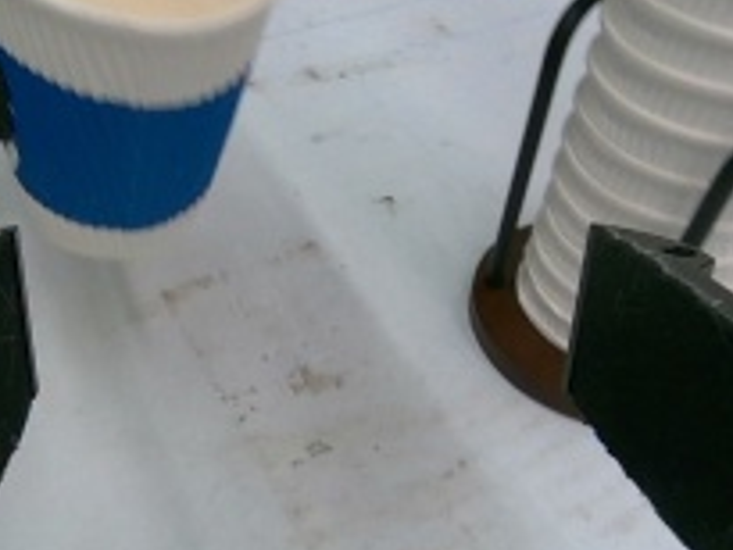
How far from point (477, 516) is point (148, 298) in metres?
0.159

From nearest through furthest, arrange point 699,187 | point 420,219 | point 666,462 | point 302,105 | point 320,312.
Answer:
point 666,462 < point 699,187 < point 320,312 < point 420,219 < point 302,105

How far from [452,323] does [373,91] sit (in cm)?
17.7

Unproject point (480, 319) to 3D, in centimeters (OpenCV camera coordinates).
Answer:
(4.4, 1.8, 31.9)

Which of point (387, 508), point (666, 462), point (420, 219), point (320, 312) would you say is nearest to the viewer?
point (666, 462)

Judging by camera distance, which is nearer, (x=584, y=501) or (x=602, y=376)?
(x=602, y=376)

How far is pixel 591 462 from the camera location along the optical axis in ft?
0.942

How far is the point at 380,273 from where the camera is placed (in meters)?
0.346

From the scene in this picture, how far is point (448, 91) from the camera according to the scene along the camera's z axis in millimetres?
458

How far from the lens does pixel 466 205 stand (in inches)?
15.14

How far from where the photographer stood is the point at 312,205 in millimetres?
376

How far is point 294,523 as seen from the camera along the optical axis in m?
0.257

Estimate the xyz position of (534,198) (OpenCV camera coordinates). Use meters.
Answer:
(0.078, -0.036, 0.392)

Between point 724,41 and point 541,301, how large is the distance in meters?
0.118

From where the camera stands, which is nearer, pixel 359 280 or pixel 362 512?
pixel 362 512

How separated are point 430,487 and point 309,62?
287mm

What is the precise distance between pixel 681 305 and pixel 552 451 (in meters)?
0.205

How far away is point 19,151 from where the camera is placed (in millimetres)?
187

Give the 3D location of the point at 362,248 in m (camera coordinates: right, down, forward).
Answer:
(-0.003, -0.012, 0.358)

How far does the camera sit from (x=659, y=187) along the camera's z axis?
0.817 feet

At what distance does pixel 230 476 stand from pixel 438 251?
0.146 meters

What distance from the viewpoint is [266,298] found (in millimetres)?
329

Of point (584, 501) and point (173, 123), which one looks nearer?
point (173, 123)
